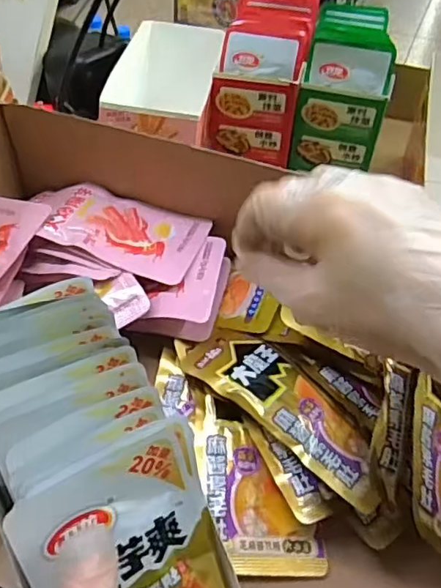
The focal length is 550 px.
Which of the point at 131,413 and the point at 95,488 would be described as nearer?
the point at 95,488

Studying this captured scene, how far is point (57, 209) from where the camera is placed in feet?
1.367

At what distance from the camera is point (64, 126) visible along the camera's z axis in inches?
16.23

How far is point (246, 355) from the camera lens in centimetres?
38.1

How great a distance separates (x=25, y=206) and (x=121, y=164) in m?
0.081

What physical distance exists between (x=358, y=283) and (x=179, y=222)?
0.231 meters

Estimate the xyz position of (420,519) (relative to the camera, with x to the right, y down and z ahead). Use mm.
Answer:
(101, 113, 297)

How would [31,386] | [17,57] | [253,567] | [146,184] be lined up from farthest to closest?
[17,57], [146,184], [253,567], [31,386]

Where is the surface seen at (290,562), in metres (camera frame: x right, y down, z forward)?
(0.039, 0.149, 0.328)

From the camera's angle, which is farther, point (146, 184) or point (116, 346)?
point (146, 184)

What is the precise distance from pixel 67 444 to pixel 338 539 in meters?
0.187

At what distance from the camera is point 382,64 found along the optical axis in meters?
0.427

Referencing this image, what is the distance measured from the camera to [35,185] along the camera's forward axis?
487 mm

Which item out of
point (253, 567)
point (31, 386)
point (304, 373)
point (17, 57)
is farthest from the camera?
point (17, 57)

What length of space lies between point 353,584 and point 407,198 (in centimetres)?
21.9

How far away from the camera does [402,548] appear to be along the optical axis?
1.113ft

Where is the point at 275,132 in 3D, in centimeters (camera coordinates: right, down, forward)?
(4.7, -13.9, 46.5)

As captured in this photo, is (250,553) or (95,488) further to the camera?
(250,553)

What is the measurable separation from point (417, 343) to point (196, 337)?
0.654 feet

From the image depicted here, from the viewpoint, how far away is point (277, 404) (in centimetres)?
35.6

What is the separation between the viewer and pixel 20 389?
0.794 ft

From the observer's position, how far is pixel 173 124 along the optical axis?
1.366 feet

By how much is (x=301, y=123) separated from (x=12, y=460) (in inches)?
13.54
